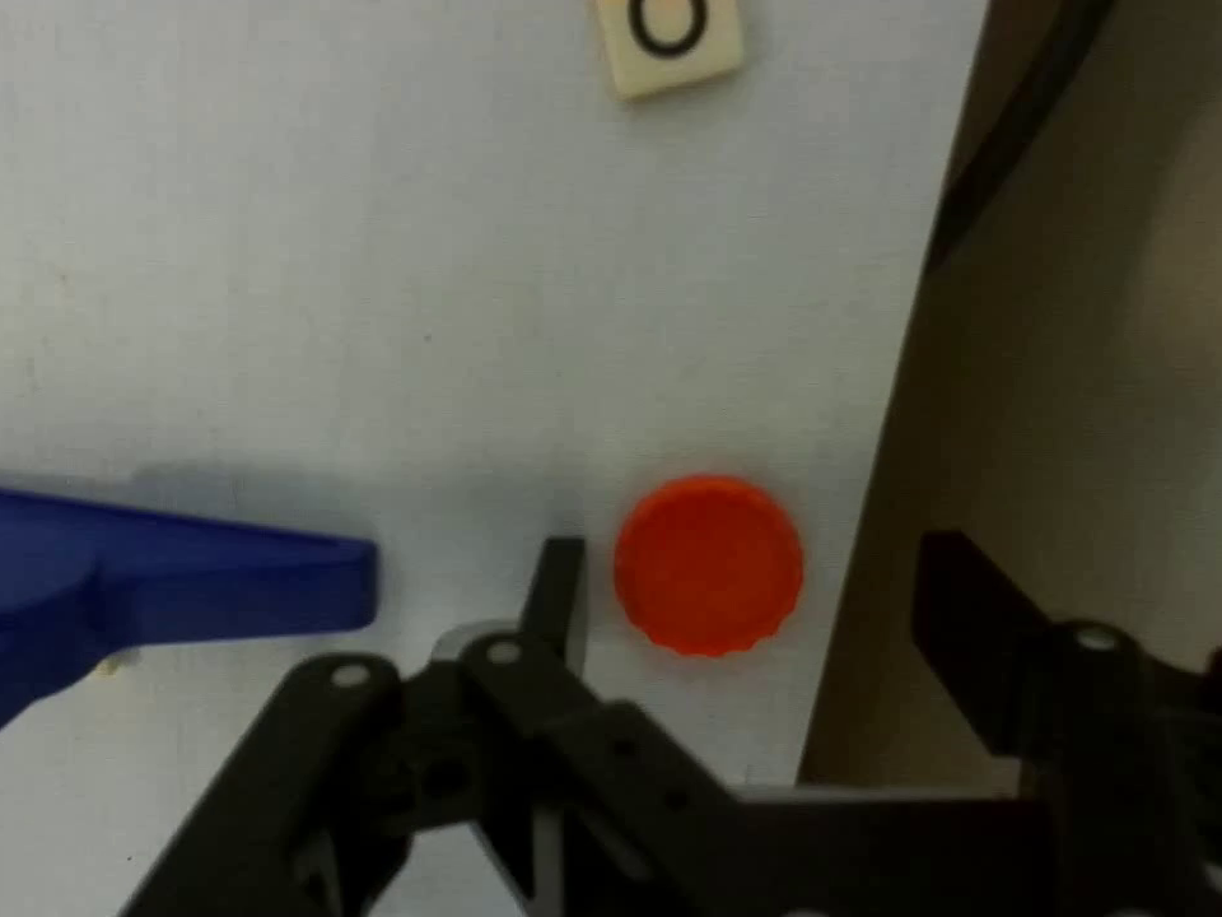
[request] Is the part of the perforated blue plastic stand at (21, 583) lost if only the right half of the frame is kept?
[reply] yes
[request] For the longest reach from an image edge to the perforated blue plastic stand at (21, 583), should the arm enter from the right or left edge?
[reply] right
